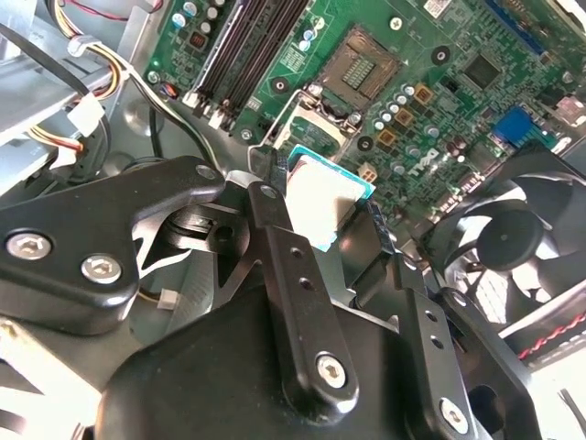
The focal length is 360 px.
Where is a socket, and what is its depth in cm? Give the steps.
Position in the image: (366, 69)
Endpoints: (338, 96), (379, 45)
Span in the image = √((379 - 338)² + (96 - 45)²) = 65 px
Actual span ≈ 4.0 cm
Distance = focal length × actual span / span in the image = 360 × 4.0 / 65 = 22.2 cm
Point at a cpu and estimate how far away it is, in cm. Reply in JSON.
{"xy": [325, 196], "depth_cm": 15.0}
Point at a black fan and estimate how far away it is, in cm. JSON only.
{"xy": [513, 238], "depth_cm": 18.8}
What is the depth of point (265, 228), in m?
0.09
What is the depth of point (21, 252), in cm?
6.2
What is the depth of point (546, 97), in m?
0.24
